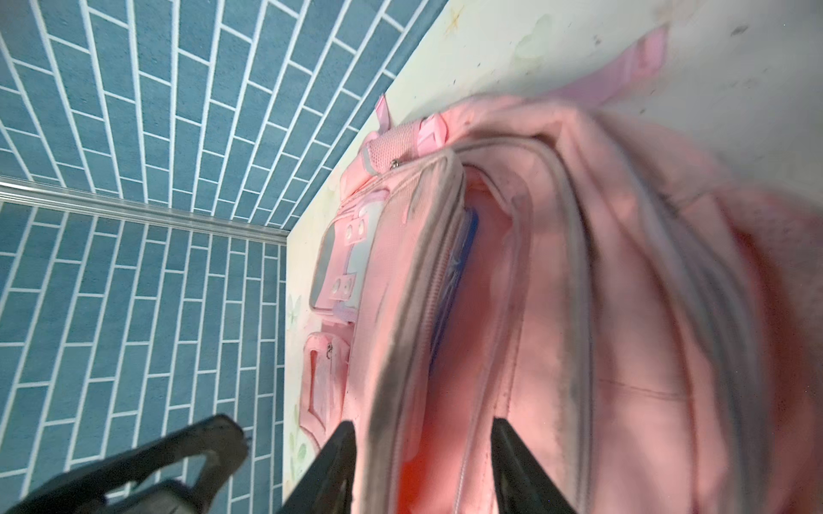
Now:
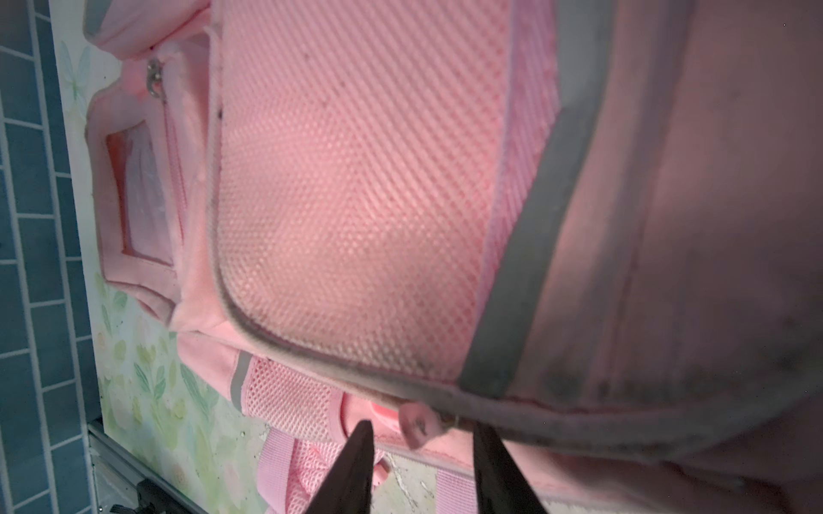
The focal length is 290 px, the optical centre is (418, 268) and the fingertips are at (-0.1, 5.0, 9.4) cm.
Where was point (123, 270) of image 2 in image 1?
[307, 421]
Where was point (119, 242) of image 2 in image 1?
[308, 404]
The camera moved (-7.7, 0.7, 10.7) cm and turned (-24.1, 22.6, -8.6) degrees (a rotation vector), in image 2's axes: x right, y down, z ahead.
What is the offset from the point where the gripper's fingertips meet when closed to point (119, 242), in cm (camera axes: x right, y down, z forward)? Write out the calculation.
Match in image 1: (308, 404)
Lens distortion: small
With the camera's turn undone = (308, 404) rotated by (24.1, -22.6, 8.6) degrees = (151, 260)
Shift in x = 151 − 119 = 32 px
Pixels from centre = 151 − 418 = -267 px
Depth = (focal length × move right − pixels from centre × move ahead) ÷ shift = (290 × (-7.7) − (-267) × 10.7) ÷ 32 = (-2233 − (-2856.9)) ÷ 32 = 623.9 ÷ 32 = 19.5 cm
Right of the camera = (x − centre x) × depth ÷ focal length = (119 − 418) × 19.5 ÷ 290 = -20.1 cm
Down from the camera = (y − centre y) × depth ÷ focal length = (242 − 268) × 19.5 ÷ 290 = -1.7 cm
From the fingertips = (right, down, depth) − fingertips = (-20.1, -1.7, 19.5) − (-0.1, 5.0, 9.4) = (-20.0, -6.7, 10.1) cm
Is that point where the fingertips would close? no
